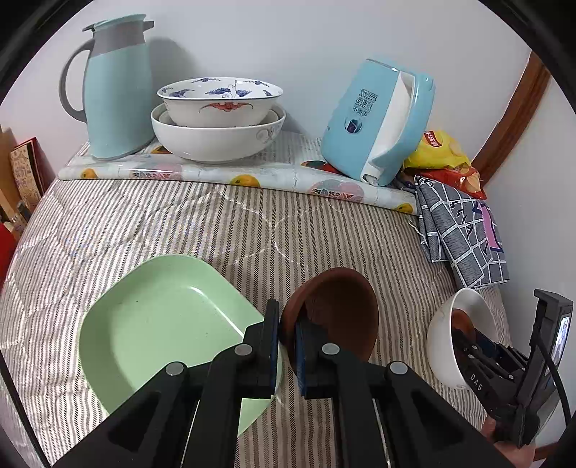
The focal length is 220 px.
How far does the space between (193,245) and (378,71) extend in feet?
1.085

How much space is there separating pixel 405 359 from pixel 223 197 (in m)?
0.285

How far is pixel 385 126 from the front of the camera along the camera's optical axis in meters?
0.242

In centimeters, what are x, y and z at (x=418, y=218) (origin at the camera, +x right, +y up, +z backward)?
(23.1, 5.6, -33.0)

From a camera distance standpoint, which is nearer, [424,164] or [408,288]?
[408,288]

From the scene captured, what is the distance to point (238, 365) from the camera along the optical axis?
68mm

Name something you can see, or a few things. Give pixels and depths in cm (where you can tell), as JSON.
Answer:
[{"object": "fruit-patterned mat", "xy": [252, 176], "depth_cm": 26.1}, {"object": "green square plate", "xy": [162, 324], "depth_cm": 15.2}, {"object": "light blue jug", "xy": [115, 90]}, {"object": "brown clay dish", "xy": [335, 313], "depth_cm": 13.1}, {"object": "blue kettle", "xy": [378, 122], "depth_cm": 24.7}]

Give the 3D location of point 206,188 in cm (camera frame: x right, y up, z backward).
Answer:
(-9.8, 7.8, -26.0)

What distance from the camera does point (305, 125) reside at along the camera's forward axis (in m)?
0.388

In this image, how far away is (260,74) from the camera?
0.296 meters

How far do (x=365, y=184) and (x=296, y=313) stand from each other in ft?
0.828

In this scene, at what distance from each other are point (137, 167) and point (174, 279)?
0.590ft

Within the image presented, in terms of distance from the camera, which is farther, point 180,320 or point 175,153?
point 175,153

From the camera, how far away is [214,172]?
25.3cm

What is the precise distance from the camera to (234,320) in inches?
6.41

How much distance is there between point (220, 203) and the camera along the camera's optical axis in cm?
25.2

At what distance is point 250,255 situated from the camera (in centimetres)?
22.4

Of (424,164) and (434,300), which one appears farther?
(424,164)
